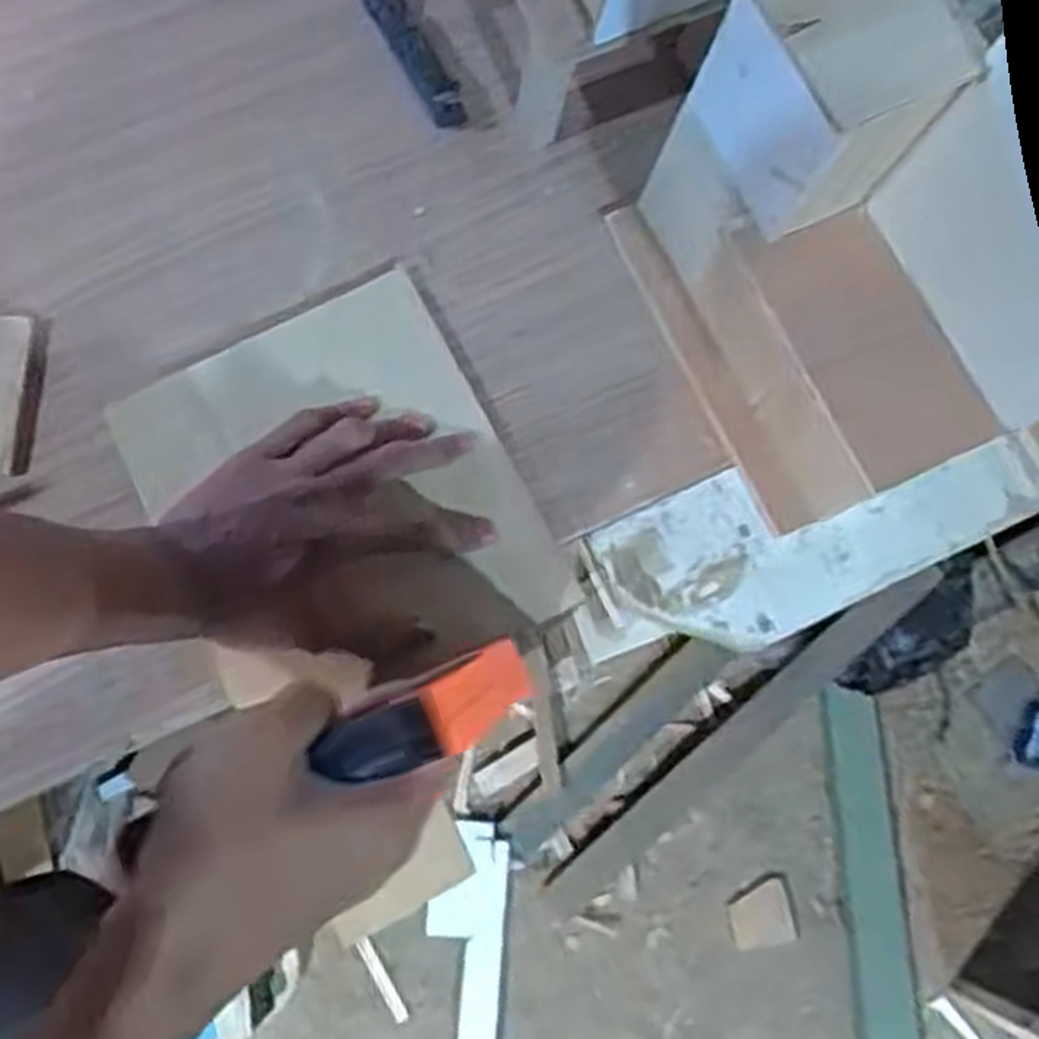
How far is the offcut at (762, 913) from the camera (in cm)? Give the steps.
Endpoints: (760, 879), (775, 947)
True span ≈ 7.5 cm
Span in the image = √((775 - 760)² + (947 - 879)²) = 70 px
Focal length ≈ 1100 px
Distance from the camera = focal length · true span / span in the image = 1100 · 7.5 / 70 = 117.9 cm
